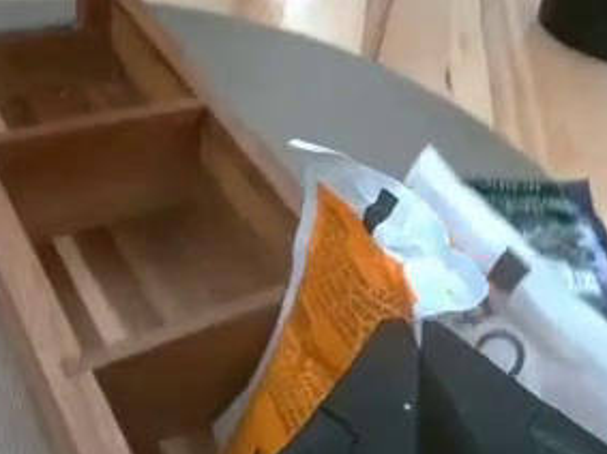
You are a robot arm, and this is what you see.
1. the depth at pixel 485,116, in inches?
~13.1 in
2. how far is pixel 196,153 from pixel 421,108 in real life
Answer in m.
~0.140 m
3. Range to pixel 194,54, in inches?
~12.8 in
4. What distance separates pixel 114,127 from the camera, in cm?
~20.0 cm
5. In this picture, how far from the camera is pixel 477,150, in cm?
~30.7 cm
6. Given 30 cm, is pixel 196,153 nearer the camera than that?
yep
